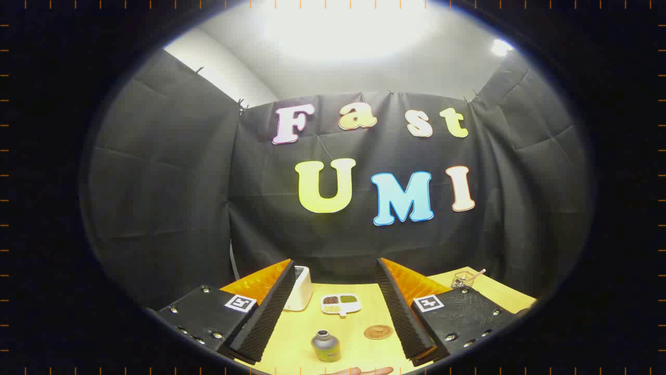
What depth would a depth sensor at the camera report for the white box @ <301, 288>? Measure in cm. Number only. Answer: 50.1
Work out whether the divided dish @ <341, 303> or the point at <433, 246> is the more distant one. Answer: point at <433, 246>
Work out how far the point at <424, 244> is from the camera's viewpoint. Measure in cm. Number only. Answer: 76.6
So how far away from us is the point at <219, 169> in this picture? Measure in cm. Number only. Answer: 81.1
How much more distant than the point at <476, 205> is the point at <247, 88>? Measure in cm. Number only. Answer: 63.4
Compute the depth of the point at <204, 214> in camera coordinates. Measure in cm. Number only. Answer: 68.1
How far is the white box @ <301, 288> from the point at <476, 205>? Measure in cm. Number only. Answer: 104.0
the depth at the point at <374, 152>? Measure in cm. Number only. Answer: 86.0
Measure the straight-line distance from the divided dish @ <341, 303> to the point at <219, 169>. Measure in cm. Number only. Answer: 99.4
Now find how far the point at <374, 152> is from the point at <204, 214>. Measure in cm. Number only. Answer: 97.0
